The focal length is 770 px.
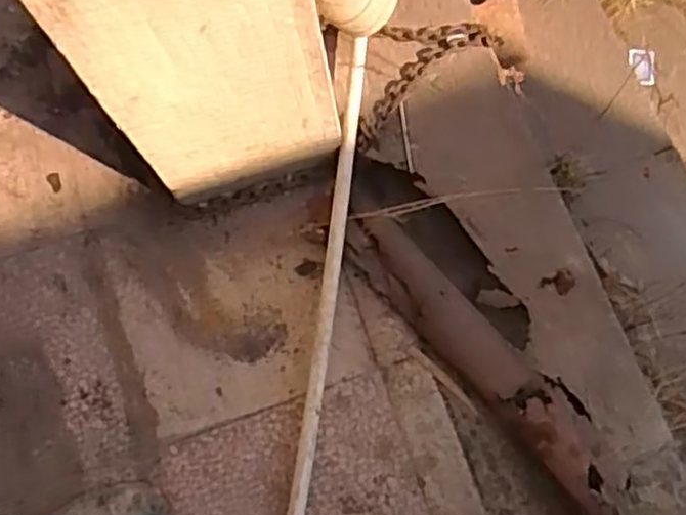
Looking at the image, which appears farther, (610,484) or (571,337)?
(571,337)

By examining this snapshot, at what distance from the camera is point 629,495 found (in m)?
1.15

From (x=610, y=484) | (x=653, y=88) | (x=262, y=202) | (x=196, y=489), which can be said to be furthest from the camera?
(x=653, y=88)

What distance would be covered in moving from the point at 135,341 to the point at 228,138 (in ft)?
1.26

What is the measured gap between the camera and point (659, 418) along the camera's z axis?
46.63 inches

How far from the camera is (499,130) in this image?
1362 millimetres

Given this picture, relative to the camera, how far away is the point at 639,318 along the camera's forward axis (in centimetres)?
127.4

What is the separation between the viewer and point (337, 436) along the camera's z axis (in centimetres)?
121.8

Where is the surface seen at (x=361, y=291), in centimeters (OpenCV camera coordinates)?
(3.2, 5.6, 127.7)

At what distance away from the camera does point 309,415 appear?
1.19 m

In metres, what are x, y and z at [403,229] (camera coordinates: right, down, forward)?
(0.101, -0.046, 1.265)

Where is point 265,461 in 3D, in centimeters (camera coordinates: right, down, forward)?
(-12.1, 31.9, 121.3)

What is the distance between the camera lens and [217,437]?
1235 mm

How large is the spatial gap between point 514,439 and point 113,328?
2.239 ft

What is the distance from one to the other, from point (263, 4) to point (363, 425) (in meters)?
0.66

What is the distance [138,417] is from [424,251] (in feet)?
1.76

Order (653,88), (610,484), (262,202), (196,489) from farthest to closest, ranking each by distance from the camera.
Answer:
(653,88), (262,202), (196,489), (610,484)

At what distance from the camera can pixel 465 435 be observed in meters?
1.20

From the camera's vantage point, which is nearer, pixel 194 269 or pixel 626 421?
pixel 626 421

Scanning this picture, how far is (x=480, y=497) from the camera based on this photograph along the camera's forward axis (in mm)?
1168

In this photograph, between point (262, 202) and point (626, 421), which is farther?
point (262, 202)

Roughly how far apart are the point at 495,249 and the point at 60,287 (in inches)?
29.33

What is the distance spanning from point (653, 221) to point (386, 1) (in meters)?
0.71
